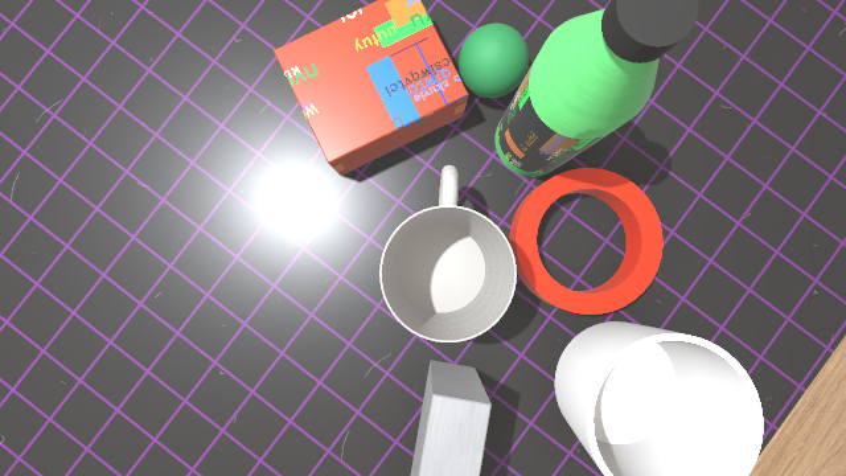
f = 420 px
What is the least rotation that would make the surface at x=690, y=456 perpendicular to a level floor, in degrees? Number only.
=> 3
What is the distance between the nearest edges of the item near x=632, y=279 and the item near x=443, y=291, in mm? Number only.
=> 19
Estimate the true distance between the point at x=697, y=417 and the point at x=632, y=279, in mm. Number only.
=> 104
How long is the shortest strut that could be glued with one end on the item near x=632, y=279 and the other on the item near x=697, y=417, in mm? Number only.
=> 10
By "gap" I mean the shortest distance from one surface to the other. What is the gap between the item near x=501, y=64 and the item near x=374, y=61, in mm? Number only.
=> 7
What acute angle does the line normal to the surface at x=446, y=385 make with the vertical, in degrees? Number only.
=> 90
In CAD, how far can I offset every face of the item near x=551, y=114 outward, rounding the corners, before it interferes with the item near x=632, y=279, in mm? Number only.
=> 5
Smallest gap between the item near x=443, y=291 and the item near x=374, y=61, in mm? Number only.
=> 38
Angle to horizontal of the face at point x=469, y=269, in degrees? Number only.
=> 0
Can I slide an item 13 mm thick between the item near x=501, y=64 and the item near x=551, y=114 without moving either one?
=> no
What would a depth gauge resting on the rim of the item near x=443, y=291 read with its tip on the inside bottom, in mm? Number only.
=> 78
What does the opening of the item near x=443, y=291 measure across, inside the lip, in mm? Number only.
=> 76
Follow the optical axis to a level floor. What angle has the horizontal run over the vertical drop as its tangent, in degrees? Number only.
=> 2
